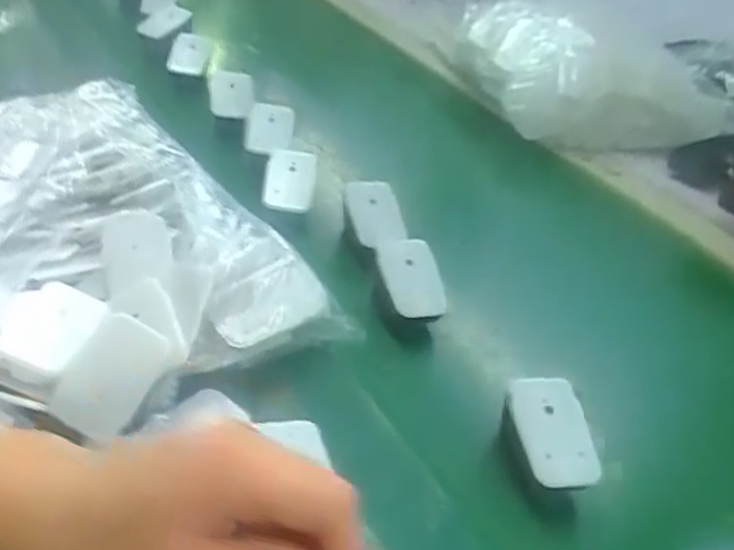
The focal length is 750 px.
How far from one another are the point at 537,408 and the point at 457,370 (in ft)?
0.266

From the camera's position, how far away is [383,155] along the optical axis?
3.027 ft

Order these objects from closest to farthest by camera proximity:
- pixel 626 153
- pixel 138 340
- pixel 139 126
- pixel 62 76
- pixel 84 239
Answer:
1. pixel 138 340
2. pixel 84 239
3. pixel 139 126
4. pixel 626 153
5. pixel 62 76

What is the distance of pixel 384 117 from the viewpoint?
841 mm

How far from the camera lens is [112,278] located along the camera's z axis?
1.504 feet

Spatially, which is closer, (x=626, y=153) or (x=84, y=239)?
(x=84, y=239)

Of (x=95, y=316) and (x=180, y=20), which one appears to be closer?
(x=95, y=316)

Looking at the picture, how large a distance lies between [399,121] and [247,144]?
0.661ft

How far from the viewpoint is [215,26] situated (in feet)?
2.846

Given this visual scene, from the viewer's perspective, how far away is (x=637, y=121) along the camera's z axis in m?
0.756

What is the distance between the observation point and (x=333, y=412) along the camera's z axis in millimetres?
469

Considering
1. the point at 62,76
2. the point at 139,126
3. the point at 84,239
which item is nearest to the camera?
the point at 84,239

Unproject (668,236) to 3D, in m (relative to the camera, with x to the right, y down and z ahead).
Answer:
(0.283, -0.036, 0.741)

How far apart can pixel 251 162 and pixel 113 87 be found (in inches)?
5.51

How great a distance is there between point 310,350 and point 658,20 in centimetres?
53.0

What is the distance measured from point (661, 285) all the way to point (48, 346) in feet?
2.101

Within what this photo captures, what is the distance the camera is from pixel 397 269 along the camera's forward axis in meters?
0.555

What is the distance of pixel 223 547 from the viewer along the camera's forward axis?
24.3 centimetres

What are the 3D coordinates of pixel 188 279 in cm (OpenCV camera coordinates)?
(-10.9, 0.3, 45.4)

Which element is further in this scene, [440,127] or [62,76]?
[62,76]

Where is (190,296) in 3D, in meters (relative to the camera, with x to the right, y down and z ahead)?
(-0.106, 0.013, 0.446)

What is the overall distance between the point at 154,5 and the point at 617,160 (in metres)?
0.515

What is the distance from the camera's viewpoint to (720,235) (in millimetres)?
748
